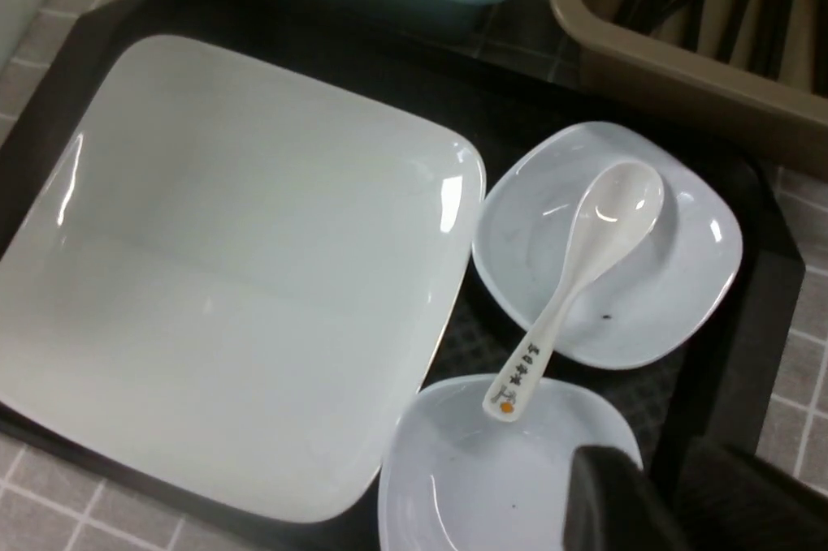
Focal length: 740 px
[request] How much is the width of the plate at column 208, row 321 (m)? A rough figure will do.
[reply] About 0.24 m
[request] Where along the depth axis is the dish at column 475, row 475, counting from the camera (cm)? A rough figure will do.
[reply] About 39 cm
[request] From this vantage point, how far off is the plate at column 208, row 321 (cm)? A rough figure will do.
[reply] About 41 cm
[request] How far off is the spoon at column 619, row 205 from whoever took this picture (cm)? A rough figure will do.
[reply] About 41 cm
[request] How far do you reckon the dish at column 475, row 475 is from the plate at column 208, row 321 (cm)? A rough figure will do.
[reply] About 17 cm
